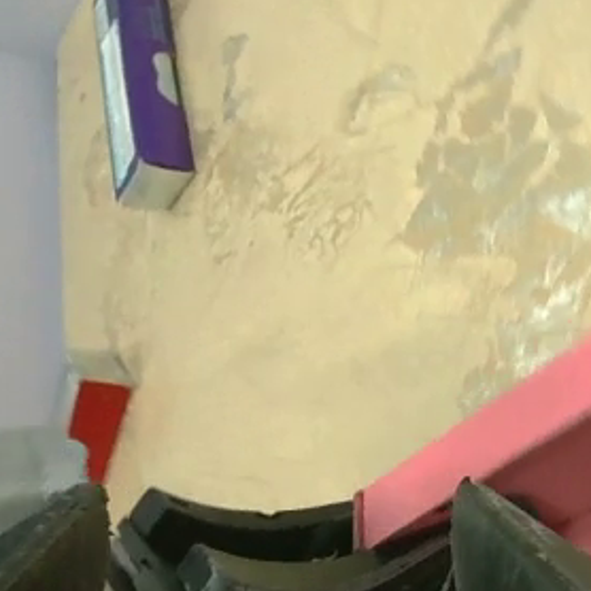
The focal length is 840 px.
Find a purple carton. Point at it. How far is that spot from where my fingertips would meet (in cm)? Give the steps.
Where the fingertips would meet: at (274, 504), depth ≈ 14.9 cm
Purple carton: at (141, 83), depth ≈ 57.1 cm
Forward = object depth - fingertip depth = 57.1 - 14.9 = 42.2 cm
Right of the fingertips ≈ -9.5 cm
Down from the fingertips ≈ -23.7 cm
Straight-line distance = √(forward² + right² + down²) = √(42.2² + (-9.5)² + (-23.7)²) = 49.3 cm
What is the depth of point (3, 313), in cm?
79.7
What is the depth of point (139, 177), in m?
0.55
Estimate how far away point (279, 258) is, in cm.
46.5
